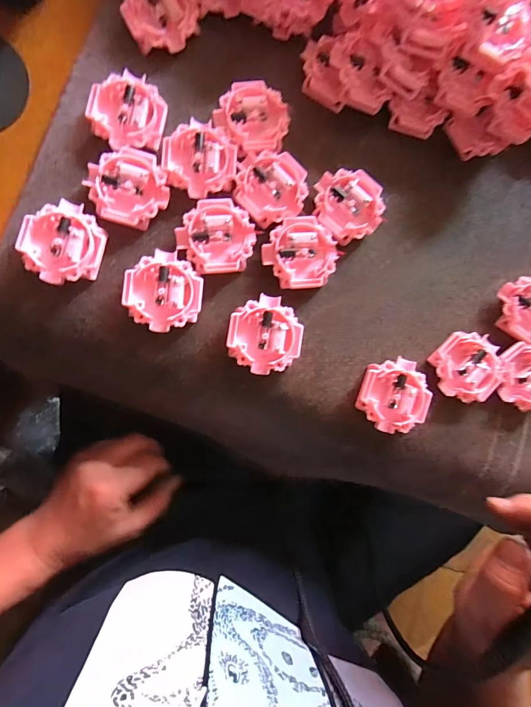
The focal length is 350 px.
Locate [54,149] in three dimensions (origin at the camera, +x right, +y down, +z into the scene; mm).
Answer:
(-153, -148, 255)

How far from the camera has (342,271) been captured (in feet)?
0.906

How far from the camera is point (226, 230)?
252 millimetres

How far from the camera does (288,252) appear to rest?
25.6 cm

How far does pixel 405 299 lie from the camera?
0.284 metres

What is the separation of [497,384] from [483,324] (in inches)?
1.98

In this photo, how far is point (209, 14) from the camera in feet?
0.900

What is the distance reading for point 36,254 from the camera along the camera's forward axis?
0.771 feet

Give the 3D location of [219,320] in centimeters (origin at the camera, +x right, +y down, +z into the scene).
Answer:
(-3.4, -2.4, 25.9)

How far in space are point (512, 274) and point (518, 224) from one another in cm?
4.8

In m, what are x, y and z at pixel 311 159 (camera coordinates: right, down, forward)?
(0.036, -0.154, 0.278)

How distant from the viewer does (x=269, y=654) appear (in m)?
0.230

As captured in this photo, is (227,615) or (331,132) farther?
(331,132)

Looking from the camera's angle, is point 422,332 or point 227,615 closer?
point 227,615

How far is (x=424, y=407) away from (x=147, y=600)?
23.4 cm

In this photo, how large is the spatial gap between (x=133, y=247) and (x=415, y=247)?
22.1cm

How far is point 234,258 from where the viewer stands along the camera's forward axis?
0.251 meters

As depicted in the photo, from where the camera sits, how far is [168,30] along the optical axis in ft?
0.846

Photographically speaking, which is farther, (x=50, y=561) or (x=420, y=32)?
(x=50, y=561)

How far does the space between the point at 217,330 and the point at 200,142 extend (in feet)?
0.449

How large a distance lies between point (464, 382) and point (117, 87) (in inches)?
13.16
